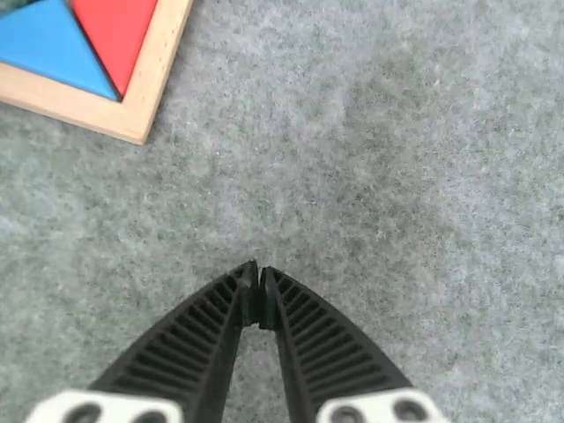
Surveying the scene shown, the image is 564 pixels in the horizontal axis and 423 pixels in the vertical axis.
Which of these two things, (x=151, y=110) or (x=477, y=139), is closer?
(x=151, y=110)

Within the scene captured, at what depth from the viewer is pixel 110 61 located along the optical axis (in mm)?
124

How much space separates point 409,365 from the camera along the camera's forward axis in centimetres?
15.4

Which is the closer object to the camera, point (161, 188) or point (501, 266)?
point (161, 188)

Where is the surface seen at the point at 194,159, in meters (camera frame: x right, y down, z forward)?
(-0.033, -0.018, 0.137)

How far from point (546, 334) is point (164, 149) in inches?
6.86

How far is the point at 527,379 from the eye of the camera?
0.17 metres

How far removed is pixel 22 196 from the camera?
12.2 centimetres

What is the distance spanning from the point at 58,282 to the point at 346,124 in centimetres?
11.3

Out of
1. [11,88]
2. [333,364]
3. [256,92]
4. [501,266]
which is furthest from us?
[501,266]

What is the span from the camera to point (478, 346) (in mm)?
162

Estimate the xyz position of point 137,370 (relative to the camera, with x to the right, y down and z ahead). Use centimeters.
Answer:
(-3.2, 3.3, 8.3)

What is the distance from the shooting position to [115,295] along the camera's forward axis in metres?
0.13

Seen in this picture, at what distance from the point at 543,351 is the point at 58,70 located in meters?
0.21

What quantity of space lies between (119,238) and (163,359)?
5.6 centimetres

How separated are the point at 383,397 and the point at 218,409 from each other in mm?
41

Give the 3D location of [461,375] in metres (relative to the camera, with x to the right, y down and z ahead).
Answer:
(0.068, 0.065, 0.159)

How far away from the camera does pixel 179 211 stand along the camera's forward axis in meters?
0.13

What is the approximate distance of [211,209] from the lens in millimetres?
137

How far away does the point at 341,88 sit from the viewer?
0.15 meters

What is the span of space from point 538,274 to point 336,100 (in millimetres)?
116

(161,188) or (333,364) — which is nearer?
(333,364)

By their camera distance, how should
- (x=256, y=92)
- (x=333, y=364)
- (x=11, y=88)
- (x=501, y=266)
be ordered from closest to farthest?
1. (x=333, y=364)
2. (x=11, y=88)
3. (x=256, y=92)
4. (x=501, y=266)
